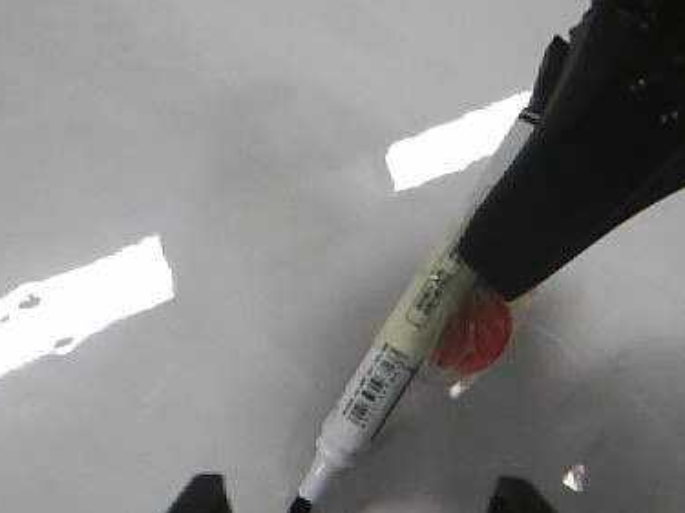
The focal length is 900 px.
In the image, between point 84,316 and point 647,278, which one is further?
point 647,278

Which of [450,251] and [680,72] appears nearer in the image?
[680,72]

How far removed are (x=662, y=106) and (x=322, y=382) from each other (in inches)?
5.33

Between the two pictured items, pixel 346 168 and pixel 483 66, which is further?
pixel 483 66

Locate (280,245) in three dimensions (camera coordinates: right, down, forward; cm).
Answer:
(-2.2, -0.4, 32.3)

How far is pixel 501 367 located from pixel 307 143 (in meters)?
0.117

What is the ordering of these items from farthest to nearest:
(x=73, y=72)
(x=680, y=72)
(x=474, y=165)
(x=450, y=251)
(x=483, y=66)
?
(x=483, y=66) > (x=474, y=165) > (x=73, y=72) > (x=450, y=251) > (x=680, y=72)

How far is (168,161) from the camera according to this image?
32.4cm

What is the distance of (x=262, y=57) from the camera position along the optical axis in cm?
38.3

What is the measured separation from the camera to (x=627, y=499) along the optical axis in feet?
1.050

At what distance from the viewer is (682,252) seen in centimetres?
43.0

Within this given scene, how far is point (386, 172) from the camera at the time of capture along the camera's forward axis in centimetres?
37.4

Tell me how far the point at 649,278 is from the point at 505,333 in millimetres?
178

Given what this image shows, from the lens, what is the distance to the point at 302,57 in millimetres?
395

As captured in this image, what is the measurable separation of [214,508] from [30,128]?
238 mm

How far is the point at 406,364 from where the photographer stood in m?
0.250

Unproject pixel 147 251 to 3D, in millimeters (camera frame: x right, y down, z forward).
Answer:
(-64, -2, 296)

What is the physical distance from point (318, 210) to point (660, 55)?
0.152 meters

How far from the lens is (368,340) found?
0.313 m

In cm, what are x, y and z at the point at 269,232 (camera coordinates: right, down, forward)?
(-2.6, -0.9, 32.4)

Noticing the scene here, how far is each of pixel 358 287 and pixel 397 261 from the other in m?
0.025

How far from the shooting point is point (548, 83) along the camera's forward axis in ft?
0.857

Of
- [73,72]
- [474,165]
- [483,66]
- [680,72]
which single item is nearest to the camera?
[680,72]
